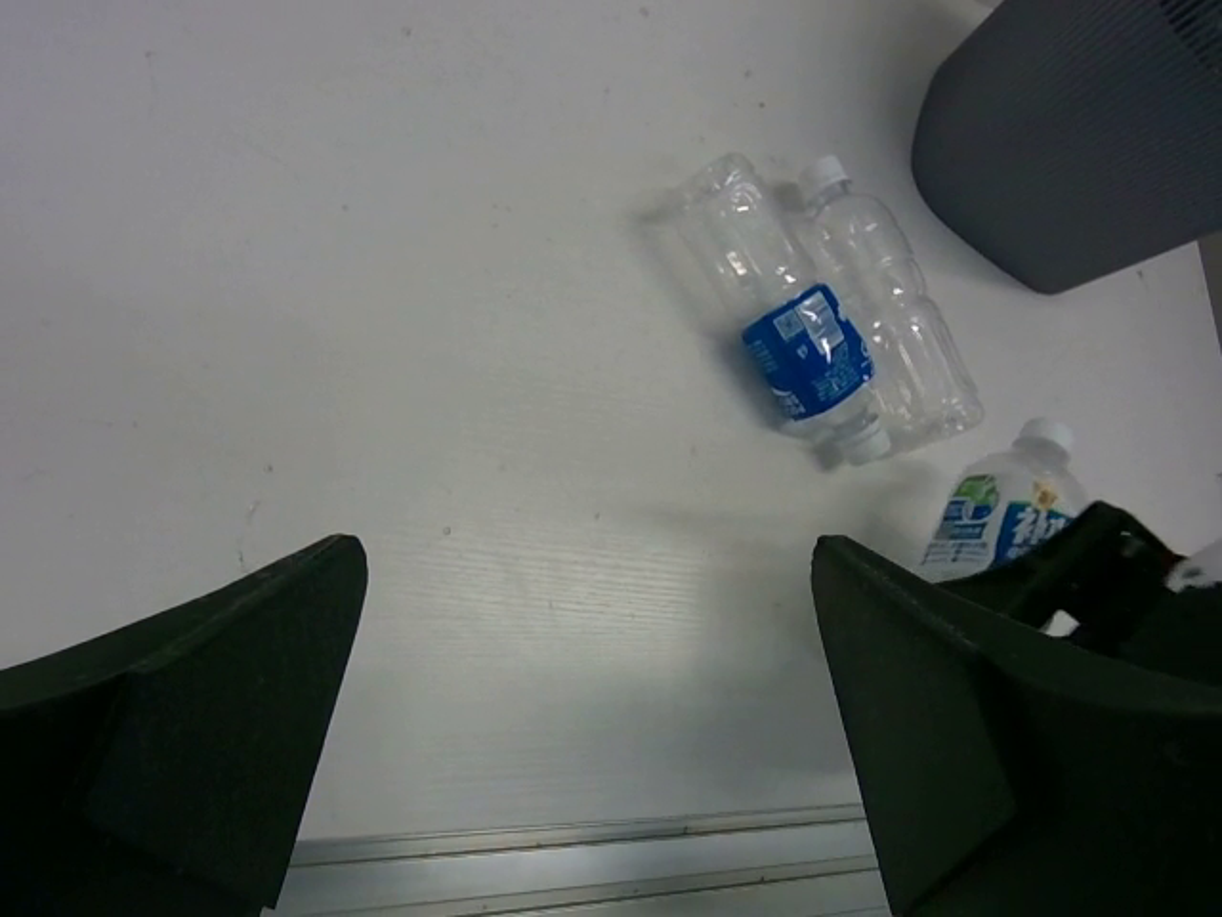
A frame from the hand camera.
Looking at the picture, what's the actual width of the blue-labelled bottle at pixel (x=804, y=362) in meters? ~0.060 meters
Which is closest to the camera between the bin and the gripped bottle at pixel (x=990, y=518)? the gripped bottle
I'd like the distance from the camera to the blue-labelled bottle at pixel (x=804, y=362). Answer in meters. ~0.445 meters
